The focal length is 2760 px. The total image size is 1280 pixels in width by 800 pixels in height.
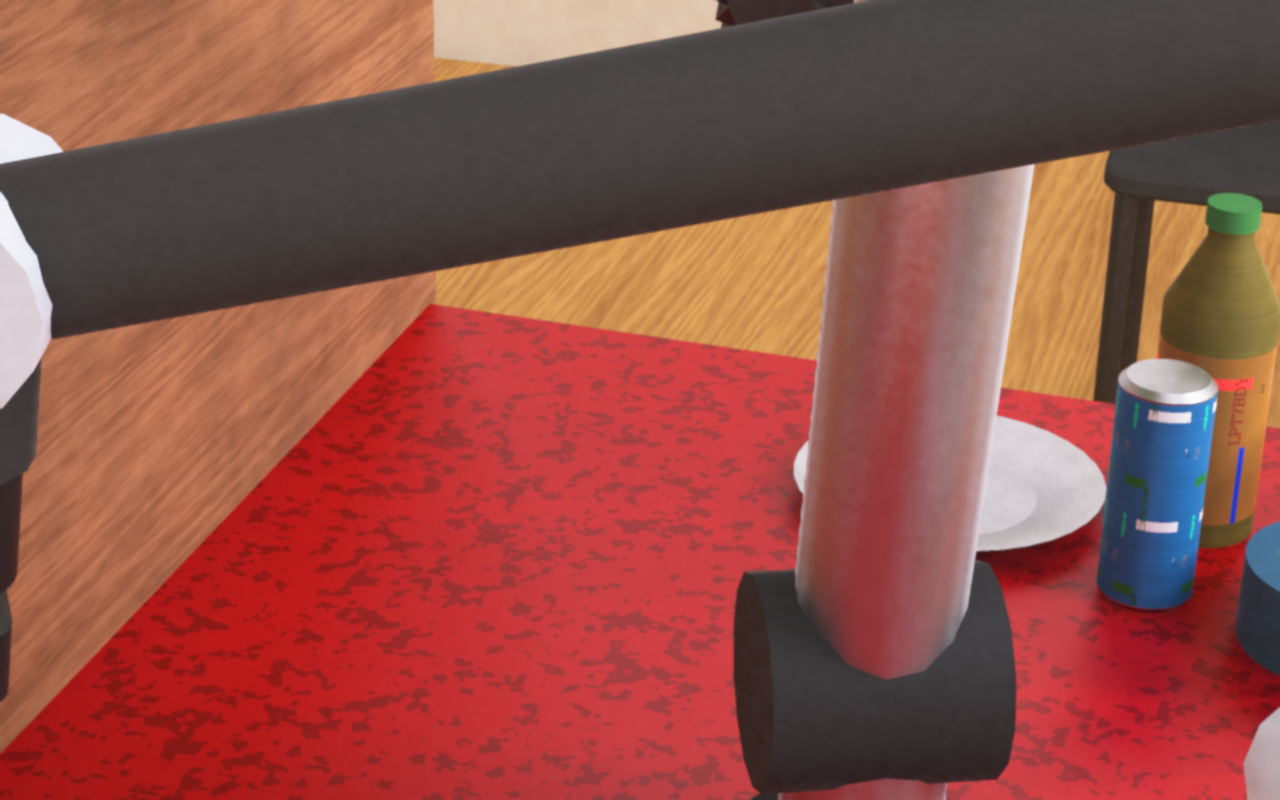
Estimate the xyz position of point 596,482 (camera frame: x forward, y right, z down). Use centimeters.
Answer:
(165.3, -2.6, 4.9)

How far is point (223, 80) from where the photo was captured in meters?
1.51

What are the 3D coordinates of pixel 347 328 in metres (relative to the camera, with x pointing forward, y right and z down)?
(1.745, -0.185, -0.045)

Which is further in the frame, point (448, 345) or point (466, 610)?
point (448, 345)

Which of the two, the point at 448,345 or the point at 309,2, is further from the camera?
the point at 448,345

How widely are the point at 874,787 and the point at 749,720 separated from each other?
6.4 cm

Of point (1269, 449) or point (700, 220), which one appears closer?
point (700, 220)

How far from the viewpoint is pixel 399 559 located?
1.56 m

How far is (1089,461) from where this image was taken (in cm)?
165.9

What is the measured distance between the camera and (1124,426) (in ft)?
4.88

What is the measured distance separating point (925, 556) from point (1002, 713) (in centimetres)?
9.1

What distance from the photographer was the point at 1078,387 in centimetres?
381.2

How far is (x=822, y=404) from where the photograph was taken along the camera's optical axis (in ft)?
3.67

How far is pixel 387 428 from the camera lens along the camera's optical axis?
1712 mm

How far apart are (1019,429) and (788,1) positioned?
0.45 metres

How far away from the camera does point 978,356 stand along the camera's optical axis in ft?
3.55

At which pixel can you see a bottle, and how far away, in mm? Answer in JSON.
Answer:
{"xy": [1233, 350], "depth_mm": 1542}

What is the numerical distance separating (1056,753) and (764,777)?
25.8cm
